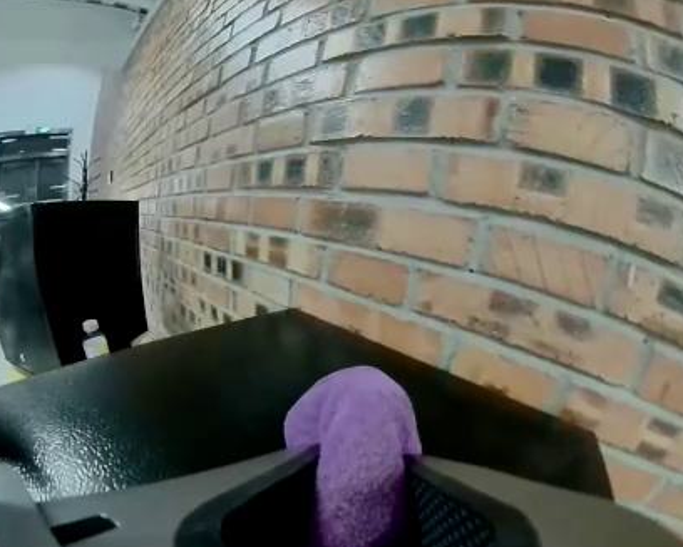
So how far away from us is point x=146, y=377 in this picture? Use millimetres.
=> 164 mm.
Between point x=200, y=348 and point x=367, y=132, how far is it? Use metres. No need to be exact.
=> 0.30 m.
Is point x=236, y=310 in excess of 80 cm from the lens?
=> No.
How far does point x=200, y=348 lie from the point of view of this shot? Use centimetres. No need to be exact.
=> 22 cm.
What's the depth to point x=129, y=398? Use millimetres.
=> 138 mm.
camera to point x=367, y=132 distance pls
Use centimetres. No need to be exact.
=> 29 cm.
